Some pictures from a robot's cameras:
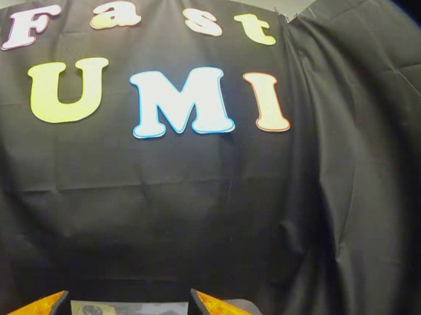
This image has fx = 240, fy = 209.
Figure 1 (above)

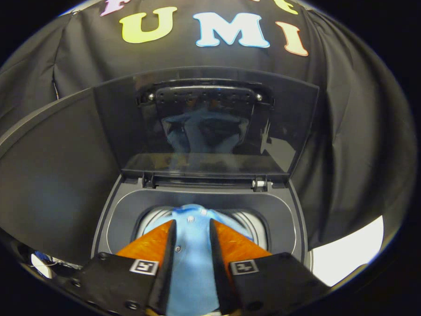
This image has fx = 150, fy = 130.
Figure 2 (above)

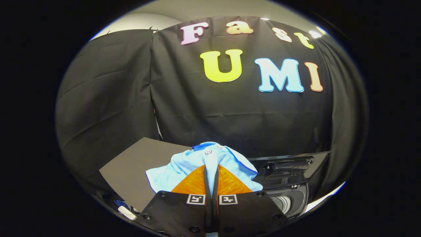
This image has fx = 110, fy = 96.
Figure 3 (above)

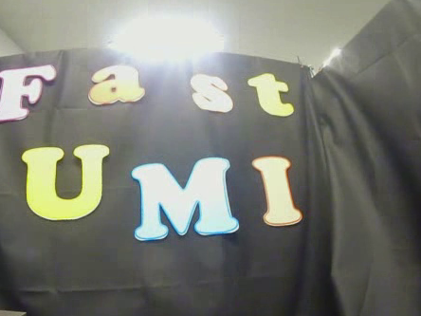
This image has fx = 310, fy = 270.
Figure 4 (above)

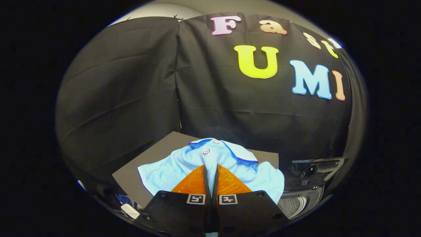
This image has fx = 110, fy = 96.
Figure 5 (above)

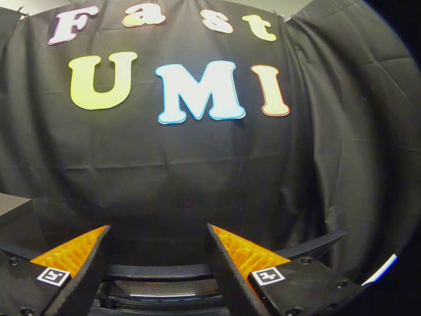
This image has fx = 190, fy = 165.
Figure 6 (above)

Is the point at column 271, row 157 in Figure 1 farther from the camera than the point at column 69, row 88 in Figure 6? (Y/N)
Y
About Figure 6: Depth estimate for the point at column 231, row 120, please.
0.755m
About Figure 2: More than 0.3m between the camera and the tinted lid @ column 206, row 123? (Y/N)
N
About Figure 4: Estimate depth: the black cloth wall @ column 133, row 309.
0.857m
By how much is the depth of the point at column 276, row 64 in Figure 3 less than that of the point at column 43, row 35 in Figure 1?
0.212m
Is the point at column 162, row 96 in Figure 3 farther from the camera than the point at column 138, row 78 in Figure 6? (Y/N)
Y
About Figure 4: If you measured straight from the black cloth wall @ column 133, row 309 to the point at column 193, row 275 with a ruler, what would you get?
0.240m
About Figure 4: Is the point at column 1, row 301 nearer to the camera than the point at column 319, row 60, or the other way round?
the point at column 1, row 301
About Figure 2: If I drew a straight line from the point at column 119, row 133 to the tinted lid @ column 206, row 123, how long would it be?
0.154m
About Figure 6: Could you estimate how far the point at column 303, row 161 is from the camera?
0.837m
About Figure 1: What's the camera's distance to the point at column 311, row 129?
0.958m
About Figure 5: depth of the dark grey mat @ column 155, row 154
0.288m
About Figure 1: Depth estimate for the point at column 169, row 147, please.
0.824m
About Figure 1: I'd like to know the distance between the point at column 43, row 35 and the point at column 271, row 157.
1.137m
